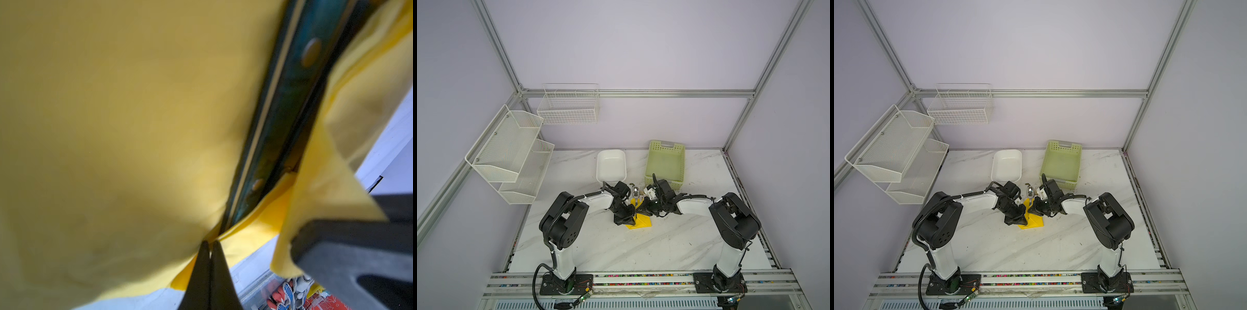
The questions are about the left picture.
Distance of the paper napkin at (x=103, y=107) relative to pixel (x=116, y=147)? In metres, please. Estimated: 0.009m.
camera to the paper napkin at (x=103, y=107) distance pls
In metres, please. I'd say 0.036m.
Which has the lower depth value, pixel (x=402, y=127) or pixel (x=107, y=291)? Pixel (x=107, y=291) is the nearer one.
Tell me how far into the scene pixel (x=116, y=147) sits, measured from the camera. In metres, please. About 0.042m.
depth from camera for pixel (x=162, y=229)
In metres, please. Its depth is about 0.067m.
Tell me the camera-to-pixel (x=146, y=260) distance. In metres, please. The camera is 0.074m from pixel (x=146, y=260).
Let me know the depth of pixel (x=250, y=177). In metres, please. It's about 0.070m away.
